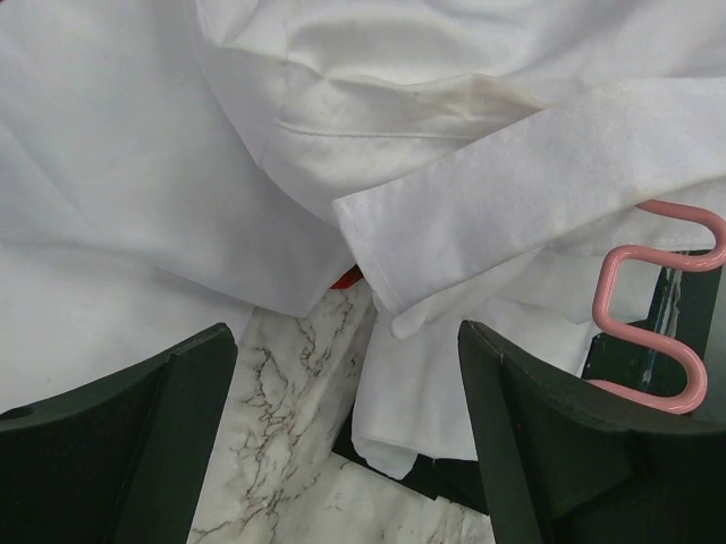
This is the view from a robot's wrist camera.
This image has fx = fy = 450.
depth from camera for the spot at 22,154
Measure in cm. Round it. Just the number.
17
depth from camera for the spot at 511,421
Measure in cm. Round it. Just the number.
10
depth from camera for the spot at 154,389
Measure in cm. Round it. Just the number.
9
